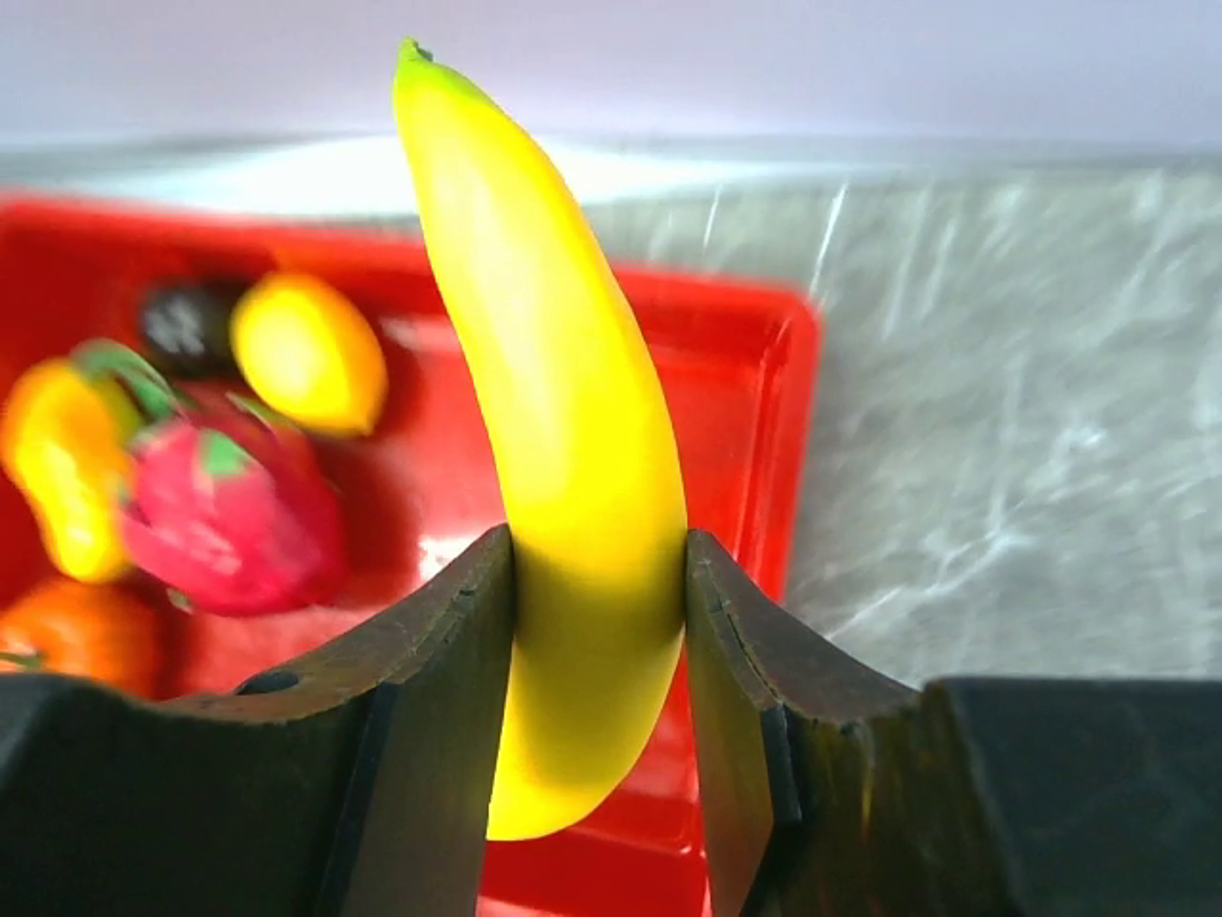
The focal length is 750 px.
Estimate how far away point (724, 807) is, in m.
0.082
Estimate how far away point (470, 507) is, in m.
0.413
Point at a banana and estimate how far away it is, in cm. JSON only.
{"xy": [575, 411], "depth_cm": 12.5}
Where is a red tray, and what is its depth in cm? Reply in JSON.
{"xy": [736, 348], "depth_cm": 38.9}
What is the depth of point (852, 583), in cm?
38.9
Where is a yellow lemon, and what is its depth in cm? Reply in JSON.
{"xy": [308, 352], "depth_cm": 37.4}
